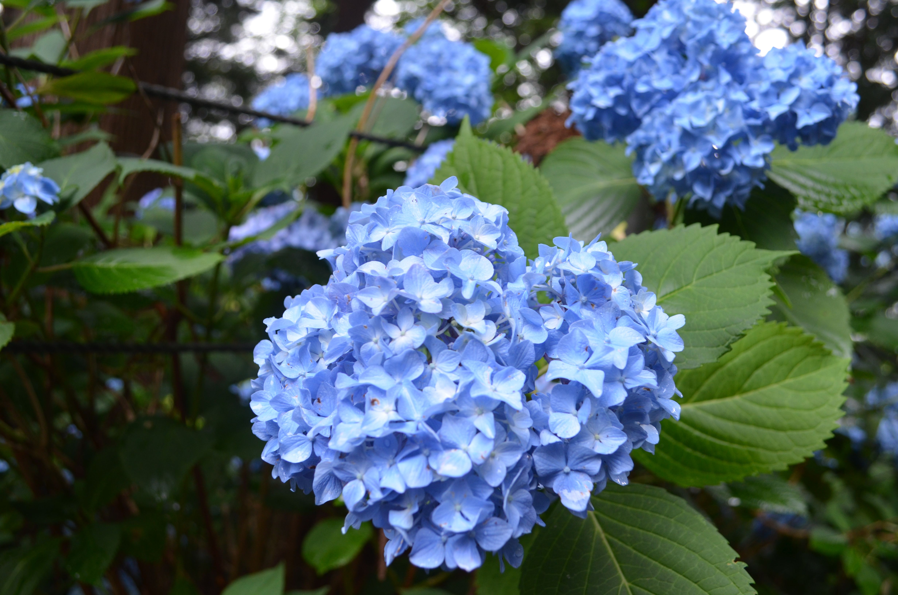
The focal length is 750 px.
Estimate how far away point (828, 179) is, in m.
0.426
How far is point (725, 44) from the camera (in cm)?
37.7
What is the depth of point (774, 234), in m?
0.403
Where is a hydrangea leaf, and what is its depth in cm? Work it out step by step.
Location: (753, 409)
Opposite edges: (652, 472), (837, 357)
Size in pixels = √((837 - 652)² + (472 - 357)²) = 218 px
Actual size ≈ 10.0 cm
Distance = focal length · actual size / size in pixels = 750 · 10.0 / 218 = 34.4 cm
